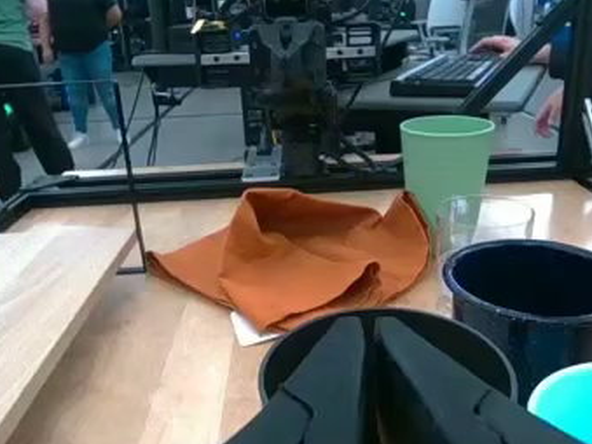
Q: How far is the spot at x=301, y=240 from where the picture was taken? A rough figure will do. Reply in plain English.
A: Its depth is about 58 cm.
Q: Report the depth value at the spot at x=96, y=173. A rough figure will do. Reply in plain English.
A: It's roughly 84 cm from the lens.
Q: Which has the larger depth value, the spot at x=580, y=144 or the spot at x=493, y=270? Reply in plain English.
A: Probably the spot at x=580, y=144.
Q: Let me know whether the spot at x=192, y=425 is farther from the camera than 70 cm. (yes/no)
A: no
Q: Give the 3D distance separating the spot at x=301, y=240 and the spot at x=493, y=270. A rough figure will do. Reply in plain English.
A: Somewhere around 25 cm.
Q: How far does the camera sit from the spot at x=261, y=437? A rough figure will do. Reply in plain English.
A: It's roughly 6 cm from the lens.
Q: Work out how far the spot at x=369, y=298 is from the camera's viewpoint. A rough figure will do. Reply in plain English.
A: Somewhere near 46 cm.
